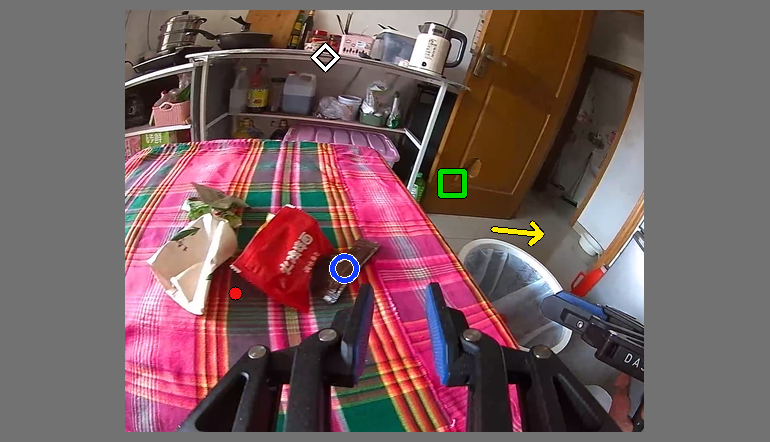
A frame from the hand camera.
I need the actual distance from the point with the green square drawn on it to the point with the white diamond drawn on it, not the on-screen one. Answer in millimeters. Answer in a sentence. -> The straight-line distance between the point with the green square drawn on it and the point with the white diamond drawn on it is 901 mm.
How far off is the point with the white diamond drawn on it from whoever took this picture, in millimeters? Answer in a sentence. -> Looking through the camera, the point with the white diamond drawn on it is about 719 mm away.
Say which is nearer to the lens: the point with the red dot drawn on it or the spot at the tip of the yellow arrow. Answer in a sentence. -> Of the point with the red dot drawn on it and the spot at the tip of the yellow arrow, the one in front from the camera's view is the point with the red dot drawn on it.
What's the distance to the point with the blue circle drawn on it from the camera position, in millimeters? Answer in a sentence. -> From the lens, the point with the blue circle drawn on it is about 211 mm away.
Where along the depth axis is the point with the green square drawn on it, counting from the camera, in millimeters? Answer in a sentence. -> The point with the green square drawn on it is at a depth of 1251 mm.
